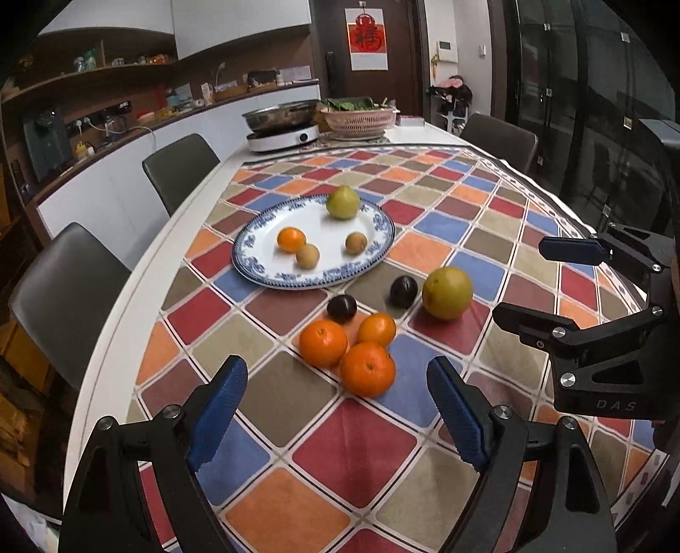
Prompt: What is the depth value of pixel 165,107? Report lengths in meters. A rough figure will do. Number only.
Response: 1.41

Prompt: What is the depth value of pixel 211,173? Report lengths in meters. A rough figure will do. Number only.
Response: 0.69

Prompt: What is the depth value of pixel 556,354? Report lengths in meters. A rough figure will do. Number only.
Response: 0.08

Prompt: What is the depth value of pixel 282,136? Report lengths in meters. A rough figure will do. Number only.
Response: 0.68

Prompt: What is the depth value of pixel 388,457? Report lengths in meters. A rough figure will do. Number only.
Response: 0.15

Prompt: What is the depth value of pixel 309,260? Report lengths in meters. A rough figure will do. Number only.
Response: 0.29

